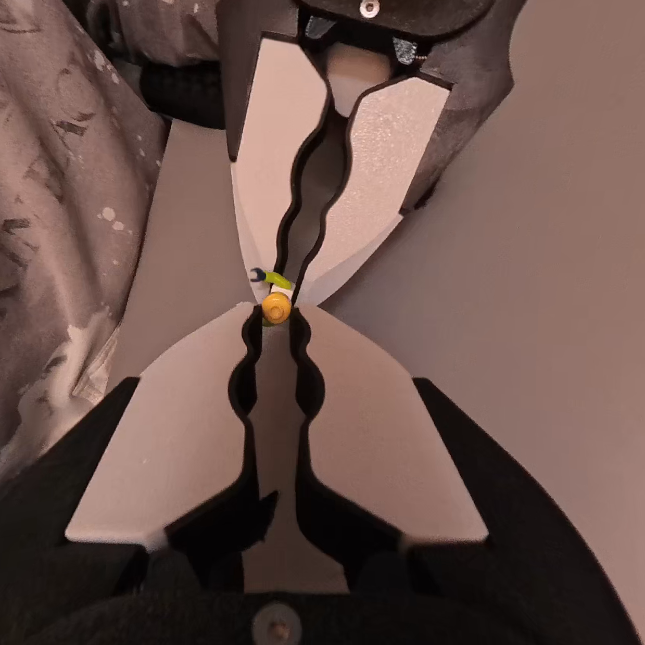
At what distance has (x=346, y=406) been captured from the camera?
88 mm

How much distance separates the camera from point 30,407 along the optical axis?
299mm

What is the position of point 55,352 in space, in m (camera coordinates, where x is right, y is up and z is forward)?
(-0.204, -0.024, 0.298)

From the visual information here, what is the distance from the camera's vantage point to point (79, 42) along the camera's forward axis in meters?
0.290

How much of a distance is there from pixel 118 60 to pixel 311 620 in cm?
47.1

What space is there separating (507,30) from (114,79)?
0.301 m

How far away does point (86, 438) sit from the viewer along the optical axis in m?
0.074

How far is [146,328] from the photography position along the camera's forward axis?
315 mm

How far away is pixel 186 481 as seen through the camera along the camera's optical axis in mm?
69

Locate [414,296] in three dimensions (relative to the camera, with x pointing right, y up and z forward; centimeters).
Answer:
(4.6, 1.2, 22.3)

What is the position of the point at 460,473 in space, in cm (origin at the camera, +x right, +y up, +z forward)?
(2.4, -2.7, 7.5)

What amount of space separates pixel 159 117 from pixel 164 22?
8.2 centimetres

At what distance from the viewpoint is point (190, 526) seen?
6.2 cm

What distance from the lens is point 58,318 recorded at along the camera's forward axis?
292 millimetres

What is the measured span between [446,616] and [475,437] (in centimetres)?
3.7

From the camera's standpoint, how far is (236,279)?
0.284m
